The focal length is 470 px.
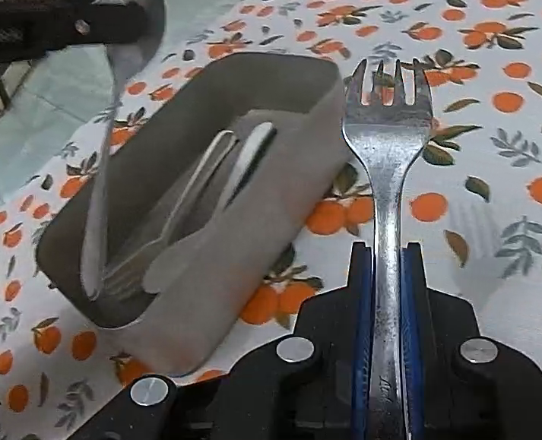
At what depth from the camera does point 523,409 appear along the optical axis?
62mm

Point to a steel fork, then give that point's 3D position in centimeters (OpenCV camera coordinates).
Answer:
(388, 117), at (3.5, -3.1, 13.6)

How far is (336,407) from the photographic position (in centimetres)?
7.6

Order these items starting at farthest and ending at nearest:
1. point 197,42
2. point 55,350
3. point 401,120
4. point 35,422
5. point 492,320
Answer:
point 197,42, point 55,350, point 35,422, point 492,320, point 401,120

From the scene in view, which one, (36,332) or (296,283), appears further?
(36,332)

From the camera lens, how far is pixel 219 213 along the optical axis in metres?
0.302

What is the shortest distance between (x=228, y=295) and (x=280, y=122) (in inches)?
6.07

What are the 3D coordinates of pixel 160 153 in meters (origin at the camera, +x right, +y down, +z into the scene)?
(-0.081, -0.045, 0.331)

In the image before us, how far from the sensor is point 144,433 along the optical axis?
6.9 centimetres

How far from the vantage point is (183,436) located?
7.7cm

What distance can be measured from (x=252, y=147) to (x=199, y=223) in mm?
64

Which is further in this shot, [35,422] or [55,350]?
[55,350]

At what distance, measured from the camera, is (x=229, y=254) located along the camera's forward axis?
0.769 feet

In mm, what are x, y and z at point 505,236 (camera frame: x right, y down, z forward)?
(119, 11, 219)

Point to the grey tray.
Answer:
[312,94]

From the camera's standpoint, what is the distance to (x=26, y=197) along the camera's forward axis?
16.76 inches

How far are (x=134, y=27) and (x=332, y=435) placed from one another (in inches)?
7.66

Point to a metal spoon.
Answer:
[103, 193]

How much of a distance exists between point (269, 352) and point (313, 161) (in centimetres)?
19.4

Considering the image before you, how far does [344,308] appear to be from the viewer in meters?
0.097
